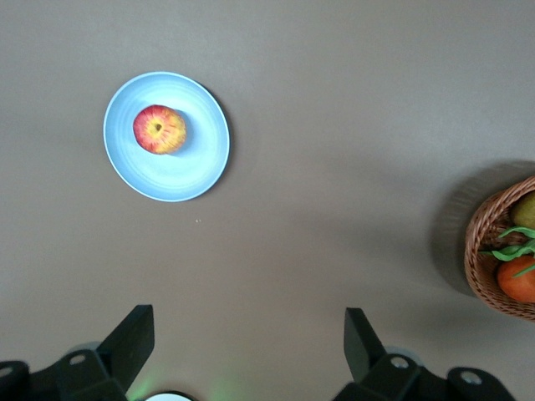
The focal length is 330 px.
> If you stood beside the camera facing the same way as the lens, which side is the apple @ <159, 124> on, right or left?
left
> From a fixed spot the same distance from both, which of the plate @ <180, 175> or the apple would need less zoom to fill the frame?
the plate
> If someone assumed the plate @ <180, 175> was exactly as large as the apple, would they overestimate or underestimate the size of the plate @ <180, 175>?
underestimate
